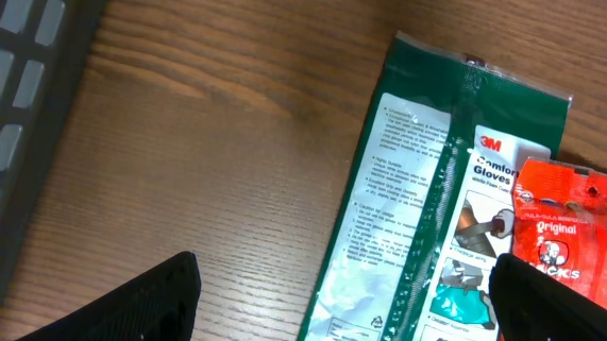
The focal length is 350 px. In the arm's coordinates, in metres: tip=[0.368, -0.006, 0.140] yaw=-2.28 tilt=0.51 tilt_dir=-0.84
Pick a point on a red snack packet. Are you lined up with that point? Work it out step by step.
Red snack packet: at (591, 215)
Going straight down, the gripper lands at: (321, 208)
Offset right in the picture ≈ 0.178 m
Offset up in the picture ≈ -0.002 m
Picture right, in the arm's axes = (cos(yaw), sin(yaw)) = (cos(-2.28), sin(-2.28)) = (-0.651, -0.759)
Picture up, in the arm's axes = (-sin(yaw), cos(yaw)) = (0.759, -0.651)
Move = offset right × picture right + offset up × picture up = 0.178 × (-0.651, -0.759) + (-0.002) × (0.759, -0.651) = (-0.117, -0.134) m
Target = tip + move = (0.368, -0.006) + (-0.117, -0.134) = (0.251, -0.140) m
Length of the move = √((-0.117)² + (-0.134)²) = 0.178 m
Lined up (within 0.02 m)? 0.178 ≥ 0.02, so no
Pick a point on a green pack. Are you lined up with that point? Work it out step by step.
Green pack: at (459, 122)
Going straight down, the gripper lands at: (321, 208)
Offset right in the picture ≈ 0.096 m
Offset up in the picture ≈ 0.061 m
Picture right, in the arm's axes = (cos(yaw), sin(yaw)) = (cos(-2.28), sin(-2.28)) = (-0.651, -0.759)
Picture up, in the arm's axes = (-sin(yaw), cos(yaw)) = (0.759, -0.651)
Move = offset right × picture right + offset up × picture up = 0.096 × (-0.651, -0.759) + 0.061 × (0.759, -0.651) = (-0.016, -0.113) m
Target = tip + move = (0.368, -0.006) + (-0.016, -0.113) = (0.352, -0.119) m
Length of the move = √((-0.016)² + (-0.113)²) = 0.114 m
Lined up (within 0.02 m)? 0.114 ≥ 0.02, so no
